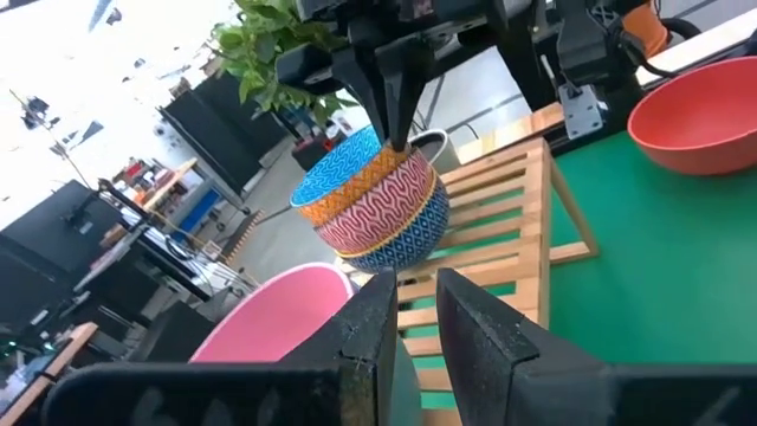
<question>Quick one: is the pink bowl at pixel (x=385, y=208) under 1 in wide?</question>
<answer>no</answer>
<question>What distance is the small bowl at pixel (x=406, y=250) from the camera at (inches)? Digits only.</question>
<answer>12.5</answer>
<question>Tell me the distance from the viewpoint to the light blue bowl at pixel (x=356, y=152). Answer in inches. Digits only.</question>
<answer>15.0</answer>
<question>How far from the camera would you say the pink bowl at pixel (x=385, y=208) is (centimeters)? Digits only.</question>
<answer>29.9</answer>
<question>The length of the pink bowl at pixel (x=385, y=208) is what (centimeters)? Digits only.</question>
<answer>10.5</answer>
